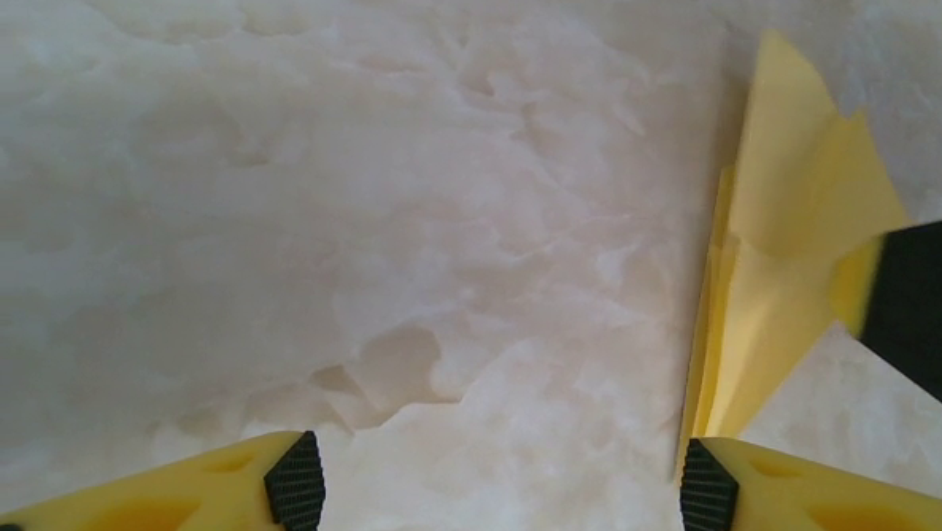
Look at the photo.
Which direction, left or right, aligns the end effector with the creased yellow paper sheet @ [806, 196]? right
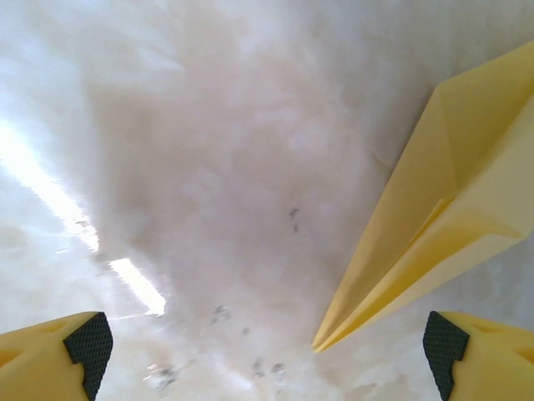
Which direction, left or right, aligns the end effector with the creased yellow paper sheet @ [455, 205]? right
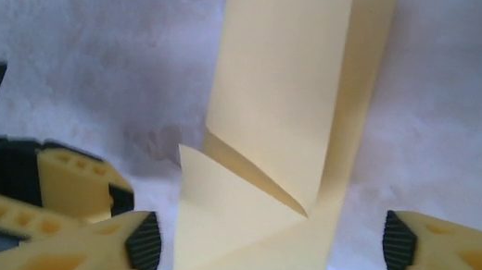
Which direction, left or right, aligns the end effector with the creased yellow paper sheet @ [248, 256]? left
